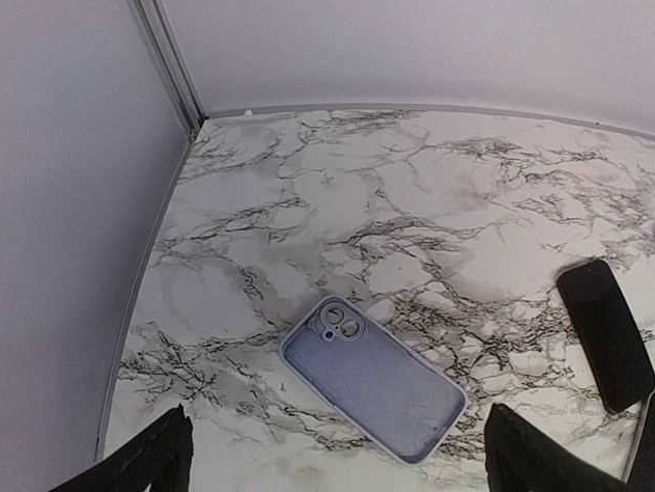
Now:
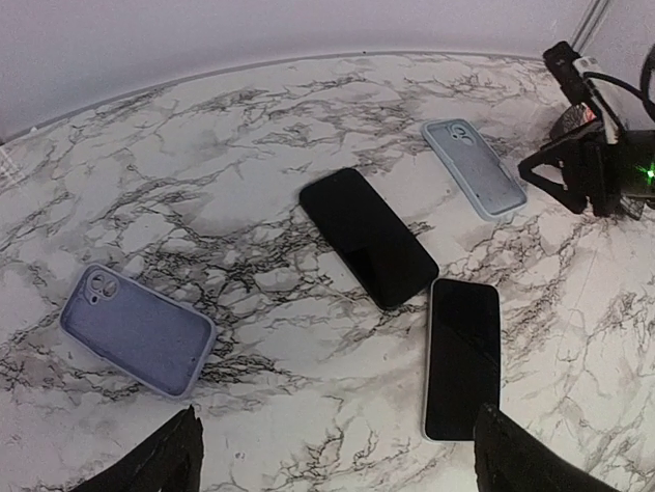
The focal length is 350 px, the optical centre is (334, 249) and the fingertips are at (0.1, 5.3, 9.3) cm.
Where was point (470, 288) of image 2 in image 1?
out of view
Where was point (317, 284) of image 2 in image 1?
[562, 376]
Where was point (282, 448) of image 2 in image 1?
out of view
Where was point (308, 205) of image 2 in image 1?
[566, 290]
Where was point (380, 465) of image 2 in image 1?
out of view
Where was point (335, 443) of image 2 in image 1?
out of view
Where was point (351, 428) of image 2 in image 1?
out of view
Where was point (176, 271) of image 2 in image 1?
[431, 329]
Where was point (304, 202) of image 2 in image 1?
[562, 287]
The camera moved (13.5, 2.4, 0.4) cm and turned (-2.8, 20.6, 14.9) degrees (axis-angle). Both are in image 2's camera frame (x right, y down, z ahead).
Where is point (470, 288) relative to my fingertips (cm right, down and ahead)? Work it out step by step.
Same point in image 1: out of view, so can't triangulate
Depth ≈ 30.9 cm
Right of the camera ≈ 12.7 cm
Down from the camera ≈ 3.6 cm
Offset = (right, down, depth) - fingertips = (12.7, 3.6, 30.9) - (0.1, 5.3, 9.3) = (12.6, -1.7, 21.6) cm
Would the fingertips close on that exact spot? no
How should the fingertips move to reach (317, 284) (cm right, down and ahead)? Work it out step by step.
Same point in image 1: (562, 376)
Lens distortion: too large to triangulate
Depth ≈ 30.8 cm
Right of the camera = (x - centre x) × depth / focal length = (317 - 334) × 30.8 / 350 = -1.5 cm
Down from the camera = (y - centre y) × depth / focal length = (284 - 249) × 30.8 / 350 = 3.1 cm
Offset = (right, down, depth) - fingertips = (-1.5, 3.1, 30.8) - (0.1, 5.3, 9.3) = (-1.6, -2.2, 21.5) cm
Would the fingertips close on that exact spot? no
